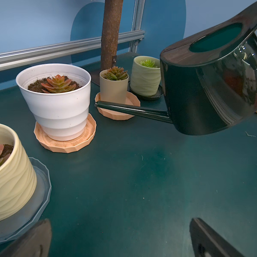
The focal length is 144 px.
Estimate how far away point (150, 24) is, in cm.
68.1
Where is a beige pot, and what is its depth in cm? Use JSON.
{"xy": [113, 91], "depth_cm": 39.2}
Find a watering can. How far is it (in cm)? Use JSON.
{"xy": [213, 89], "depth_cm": 19.3}
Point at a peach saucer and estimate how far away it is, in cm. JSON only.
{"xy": [65, 142], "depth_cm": 31.2}
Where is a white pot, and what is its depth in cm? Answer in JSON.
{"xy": [55, 104], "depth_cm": 24.1}
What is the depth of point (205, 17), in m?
0.561
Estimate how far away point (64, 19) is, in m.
0.473
